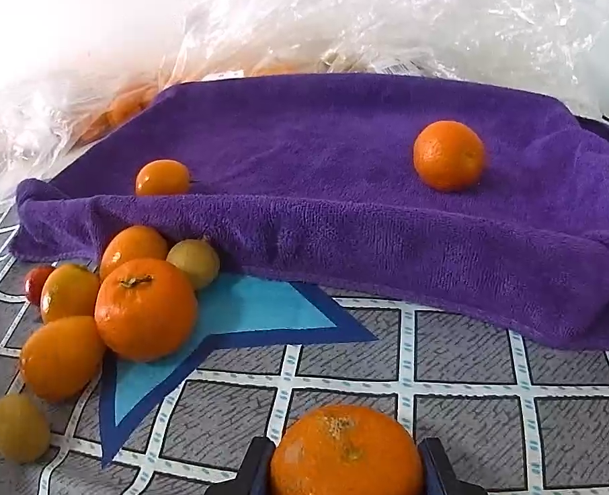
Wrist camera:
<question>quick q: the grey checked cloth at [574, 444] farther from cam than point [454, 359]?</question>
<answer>No.</answer>
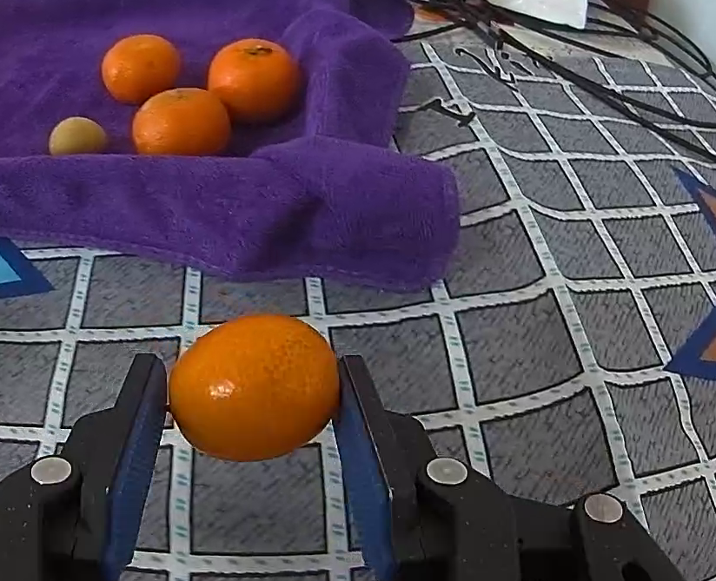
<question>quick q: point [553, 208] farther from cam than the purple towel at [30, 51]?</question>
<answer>No.</answer>
